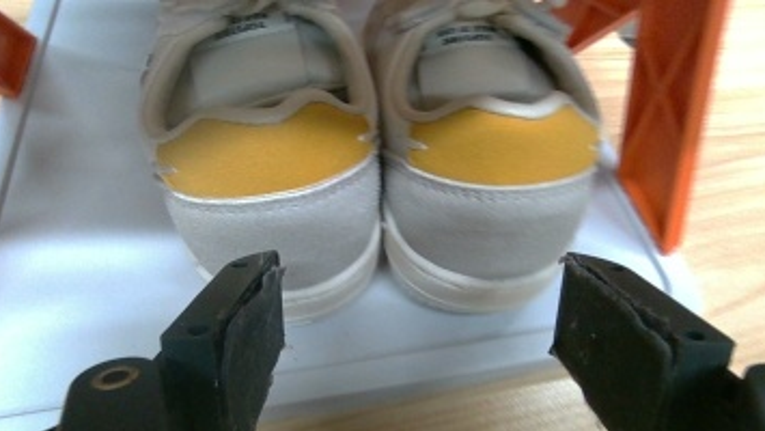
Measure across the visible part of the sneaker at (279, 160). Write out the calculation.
Real span ≈ 5.3 cm
Edges: (154, 160), (378, 160)
Span in the image = 378 - 154 = 224 px
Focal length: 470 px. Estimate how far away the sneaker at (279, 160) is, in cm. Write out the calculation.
Distance from the camera = focal length × real span / span in the image = 470 × 5.3 / 224 = 11.1 cm
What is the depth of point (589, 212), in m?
0.175
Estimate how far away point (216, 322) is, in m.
0.071
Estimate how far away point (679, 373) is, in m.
0.067
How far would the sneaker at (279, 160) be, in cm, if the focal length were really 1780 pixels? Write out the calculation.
Distance from the camera = focal length × real span / span in the image = 1780 × 5.3 / 224 = 42.1 cm
